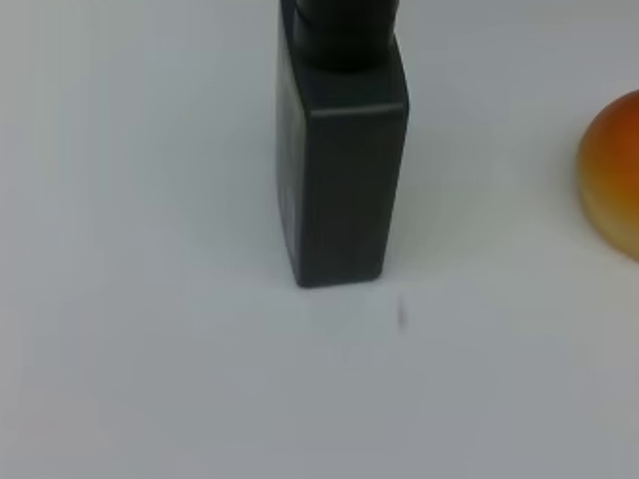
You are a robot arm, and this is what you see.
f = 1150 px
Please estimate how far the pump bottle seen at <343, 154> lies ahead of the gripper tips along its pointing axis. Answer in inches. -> roughly 8.7 inches
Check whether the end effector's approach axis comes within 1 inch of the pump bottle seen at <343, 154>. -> no
